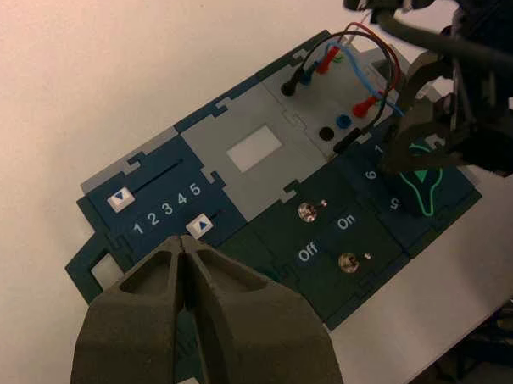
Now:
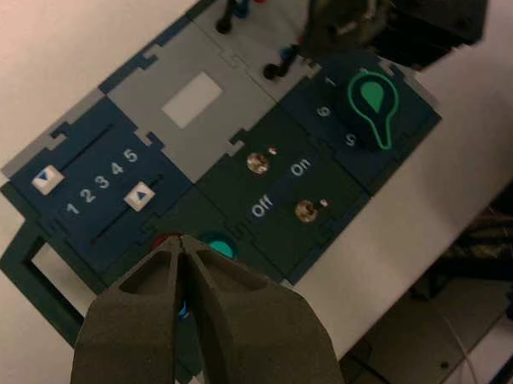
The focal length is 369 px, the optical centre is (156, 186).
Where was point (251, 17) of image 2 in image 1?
[312, 85]
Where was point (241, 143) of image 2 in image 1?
[294, 192]
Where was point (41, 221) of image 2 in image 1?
[109, 236]
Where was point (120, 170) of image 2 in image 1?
[184, 201]
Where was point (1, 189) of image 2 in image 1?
[78, 202]
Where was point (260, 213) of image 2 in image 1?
[306, 257]
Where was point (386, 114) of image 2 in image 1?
[430, 185]
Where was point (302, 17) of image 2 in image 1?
[357, 90]
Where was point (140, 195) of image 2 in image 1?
[201, 225]
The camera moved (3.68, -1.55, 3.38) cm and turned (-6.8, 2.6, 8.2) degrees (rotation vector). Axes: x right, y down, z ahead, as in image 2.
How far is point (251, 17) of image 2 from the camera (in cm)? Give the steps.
In image 1: (312, 85)
Lens distortion: small
Corrected for the turn = (312, 85) rotated by (6.8, -2.6, -8.2) degrees = (280, 17)
Disparity in x = 280 - 251 = 29 px
Pixels from centre = 280 - 156 = 124 px
Depth = (focal length × move right - pixels from centre × move ahead) / disparity = (369 × 3.68 - 124 × 3.38) / 29 = (1357.92 - 419.12) / 29 = 938.8 / 29 = 32.4 cm
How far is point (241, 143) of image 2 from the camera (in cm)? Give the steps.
In image 1: (294, 192)
Lens distortion: small
Corrected for the turn = (294, 192) rotated by (6.8, -2.6, -8.2) degrees = (273, 130)
Disparity in x = 273 - 241 = 32 px
Pixels from centre = 273 - 156 = 117 px
Depth = (focal length × move right - pixels from centre × move ahead) / disparity = (369 × 3.68 - 117 × 3.38) / 32 = (1357.92 - 395.46) / 32 = 962.46 / 32 = 30.1 cm
